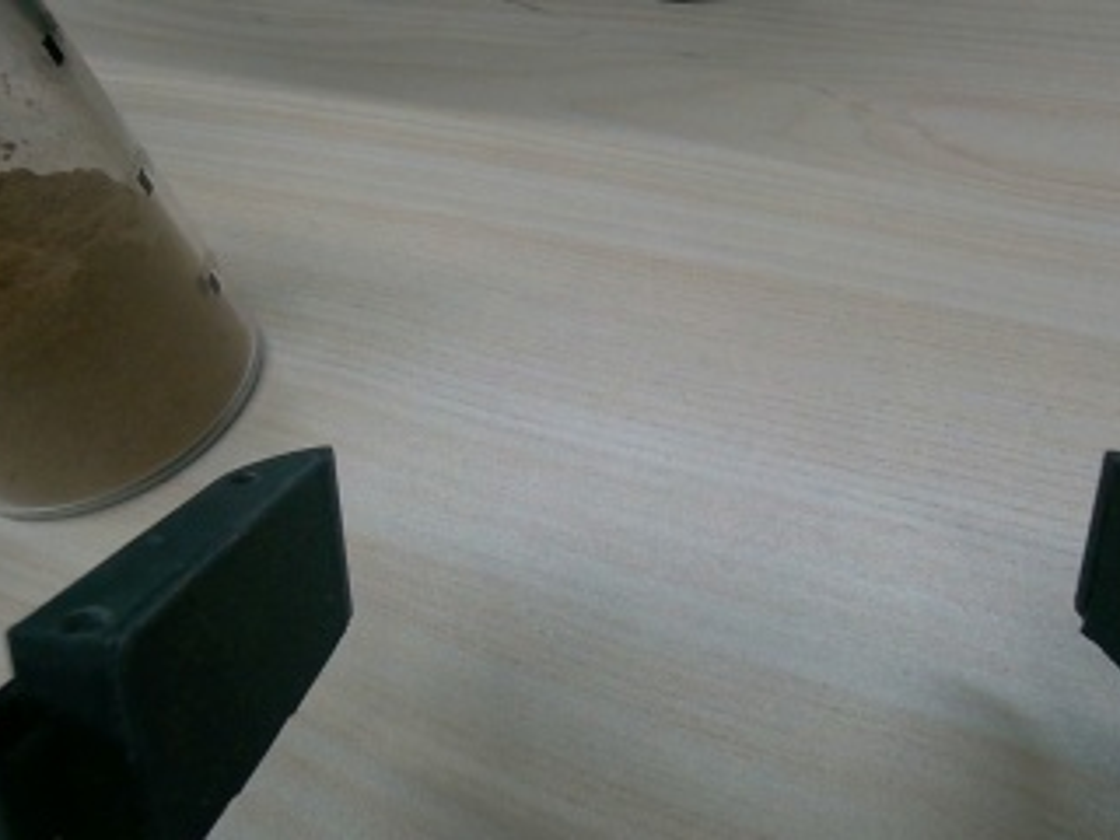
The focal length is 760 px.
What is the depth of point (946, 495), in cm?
16.2
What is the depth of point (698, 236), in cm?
22.1
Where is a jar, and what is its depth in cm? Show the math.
Location: (82, 341)
Endpoints: (80, 61), (80, 509)
Apparent size = 509 − 61 = 448 px
Real size ≈ 9.4 cm
Distance = focal length × real size ÷ apparent size = 760 × 9.4 ÷ 448 = 15.9 cm
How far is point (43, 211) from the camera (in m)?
0.14
